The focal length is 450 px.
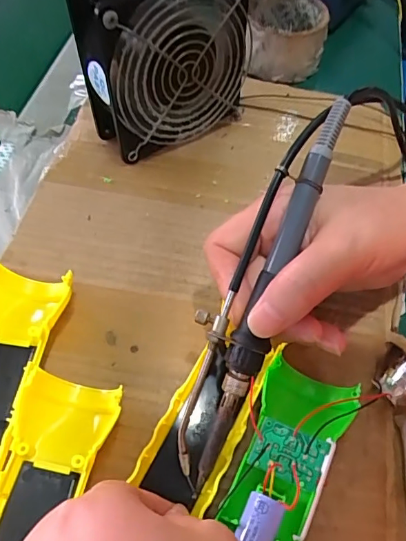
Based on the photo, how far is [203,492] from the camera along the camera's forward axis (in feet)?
0.75

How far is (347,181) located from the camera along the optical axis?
372 mm

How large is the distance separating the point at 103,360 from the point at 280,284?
0.417ft

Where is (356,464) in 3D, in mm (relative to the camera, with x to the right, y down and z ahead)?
(87, 110, 246)

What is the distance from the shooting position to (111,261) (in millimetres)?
319

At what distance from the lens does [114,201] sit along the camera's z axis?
0.35 meters

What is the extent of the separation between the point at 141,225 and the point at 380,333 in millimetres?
185

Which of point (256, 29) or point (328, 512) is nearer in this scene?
point (328, 512)

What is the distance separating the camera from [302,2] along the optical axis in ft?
1.49

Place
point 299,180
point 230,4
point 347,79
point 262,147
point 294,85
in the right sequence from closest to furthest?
point 299,180
point 230,4
point 262,147
point 294,85
point 347,79

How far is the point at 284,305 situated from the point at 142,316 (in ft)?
0.39

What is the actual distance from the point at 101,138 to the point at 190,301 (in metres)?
0.17

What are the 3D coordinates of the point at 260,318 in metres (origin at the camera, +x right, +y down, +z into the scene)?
(0.028, 0.023, 0.215)

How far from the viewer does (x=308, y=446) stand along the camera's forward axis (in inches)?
8.80

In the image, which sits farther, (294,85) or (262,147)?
(294,85)

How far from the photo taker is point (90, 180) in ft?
1.20

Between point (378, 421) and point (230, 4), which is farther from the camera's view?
point (230, 4)

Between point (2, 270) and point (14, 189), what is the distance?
103mm

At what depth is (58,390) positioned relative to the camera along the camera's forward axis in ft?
0.84

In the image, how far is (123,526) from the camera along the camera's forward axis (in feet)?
0.47

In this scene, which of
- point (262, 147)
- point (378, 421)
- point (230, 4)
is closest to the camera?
point (378, 421)

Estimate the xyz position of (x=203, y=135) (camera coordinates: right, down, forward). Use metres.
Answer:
(0.001, -0.114, 0.388)

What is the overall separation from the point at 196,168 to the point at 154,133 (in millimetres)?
43
